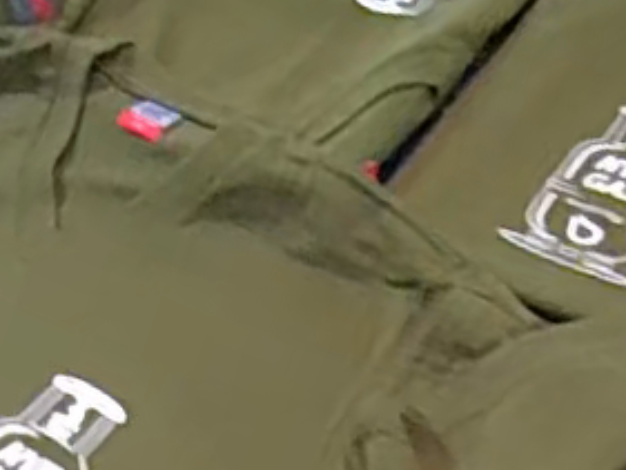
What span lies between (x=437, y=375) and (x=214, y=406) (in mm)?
113

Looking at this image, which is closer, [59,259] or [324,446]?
[324,446]

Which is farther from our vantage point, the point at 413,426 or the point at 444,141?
the point at 444,141

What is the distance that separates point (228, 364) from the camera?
65.1 centimetres

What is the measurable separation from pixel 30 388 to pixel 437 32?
324mm

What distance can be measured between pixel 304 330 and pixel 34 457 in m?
0.15

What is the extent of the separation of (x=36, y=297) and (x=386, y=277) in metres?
0.19

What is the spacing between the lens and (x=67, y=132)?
750 mm

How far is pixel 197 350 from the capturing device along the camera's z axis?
659 mm

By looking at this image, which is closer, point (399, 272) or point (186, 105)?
point (399, 272)

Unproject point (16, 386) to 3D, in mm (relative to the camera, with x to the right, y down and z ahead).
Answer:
(-153, 78, 661)

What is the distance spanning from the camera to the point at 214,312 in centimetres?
67.0

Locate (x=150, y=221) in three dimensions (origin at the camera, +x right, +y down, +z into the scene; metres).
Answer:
(-0.090, -0.007, 0.713)

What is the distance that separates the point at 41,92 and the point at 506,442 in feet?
1.17

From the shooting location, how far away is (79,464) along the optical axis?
613 millimetres

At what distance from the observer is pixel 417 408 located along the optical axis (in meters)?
0.59

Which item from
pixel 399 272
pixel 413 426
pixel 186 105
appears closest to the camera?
pixel 413 426

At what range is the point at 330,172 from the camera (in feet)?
2.22

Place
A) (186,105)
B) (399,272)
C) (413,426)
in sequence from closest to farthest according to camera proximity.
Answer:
(413,426), (399,272), (186,105)

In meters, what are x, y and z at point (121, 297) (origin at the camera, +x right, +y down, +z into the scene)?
(-0.102, 0.034, 0.686)

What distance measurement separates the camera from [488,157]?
712mm

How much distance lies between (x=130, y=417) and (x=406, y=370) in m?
0.14

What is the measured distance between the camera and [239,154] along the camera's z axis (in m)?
0.70
